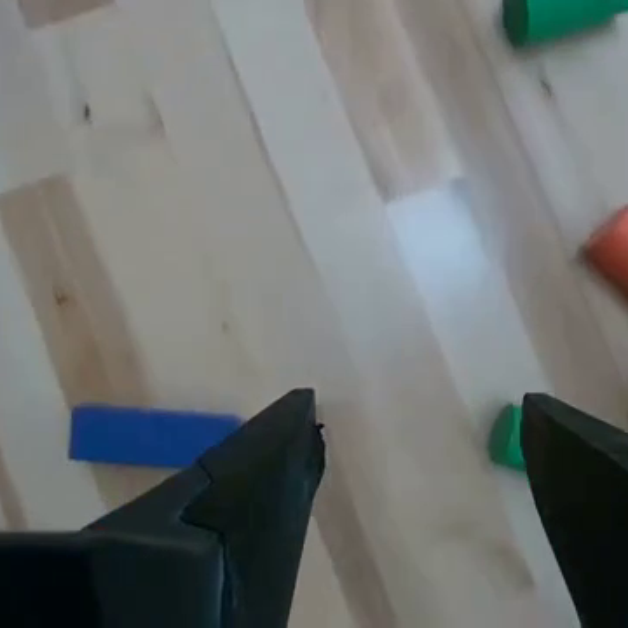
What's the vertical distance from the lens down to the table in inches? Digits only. 10.9
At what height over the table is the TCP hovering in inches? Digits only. 6.5
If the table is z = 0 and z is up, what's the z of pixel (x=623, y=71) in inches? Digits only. 0.0
